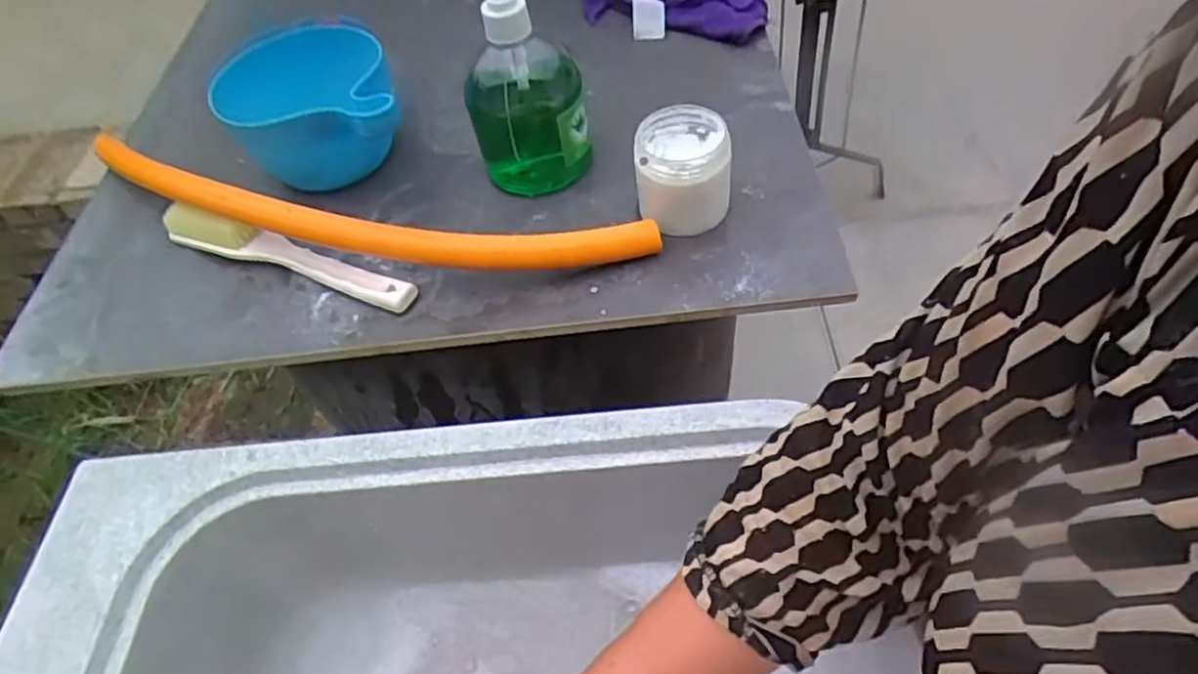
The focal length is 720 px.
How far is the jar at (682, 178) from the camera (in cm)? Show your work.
Opposite edges: (682, 103), (682, 237)
Actual size ~ 9.4 cm
Size in the image = 237 - 103 = 134 px
Distance from the camera = focal length * actual size / size in the image = 720 * 9.4 / 134 = 50.5 cm
